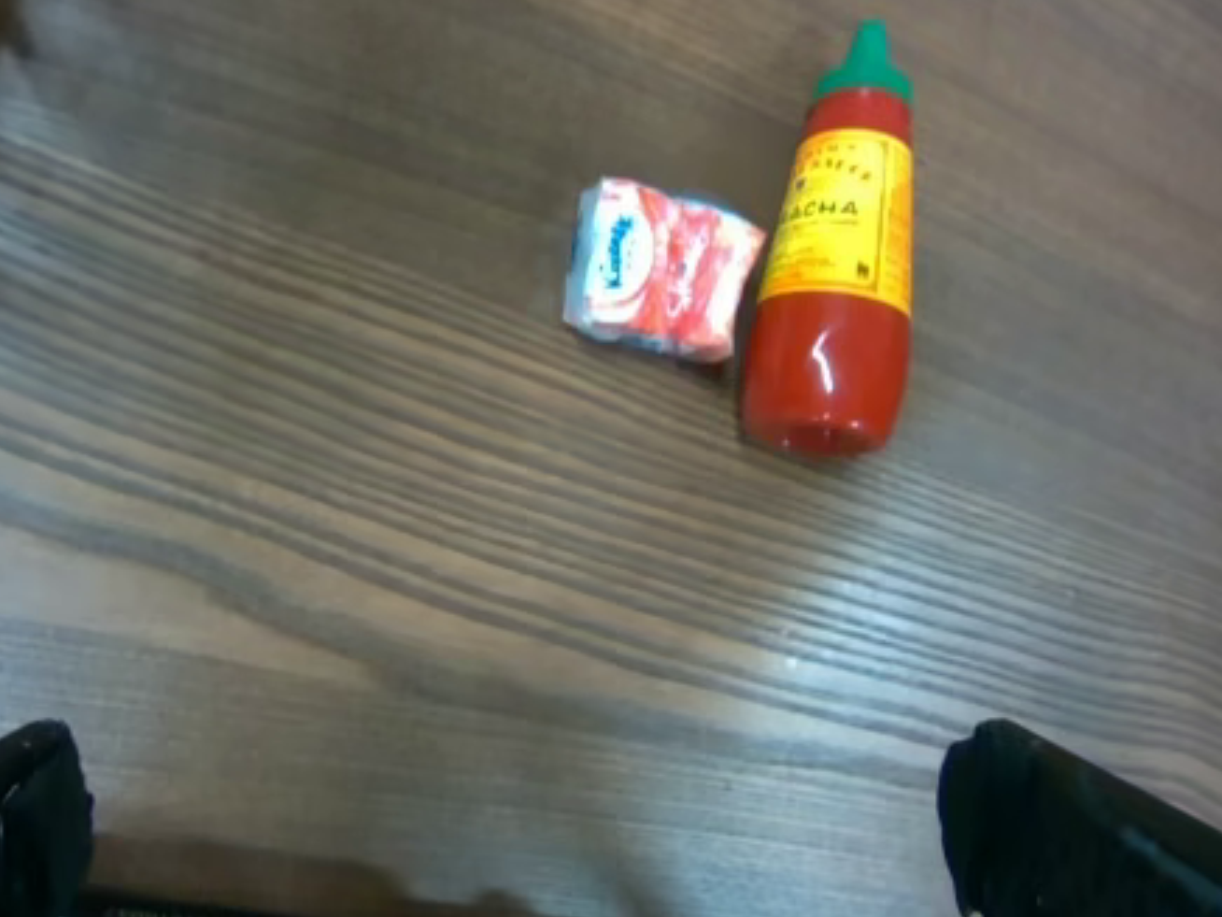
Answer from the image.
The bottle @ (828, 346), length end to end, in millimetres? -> I make the bottle @ (828, 346) about 178 mm.
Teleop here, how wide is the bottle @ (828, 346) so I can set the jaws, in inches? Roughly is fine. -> About 2 in.
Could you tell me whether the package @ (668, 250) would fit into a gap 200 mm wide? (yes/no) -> Yes
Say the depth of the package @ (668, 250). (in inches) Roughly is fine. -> The depth is 13 in.
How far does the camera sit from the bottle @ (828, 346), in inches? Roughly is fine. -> Somewhere near 13 in.
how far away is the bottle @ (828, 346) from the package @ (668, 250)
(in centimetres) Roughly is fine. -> It comes to 7 cm.
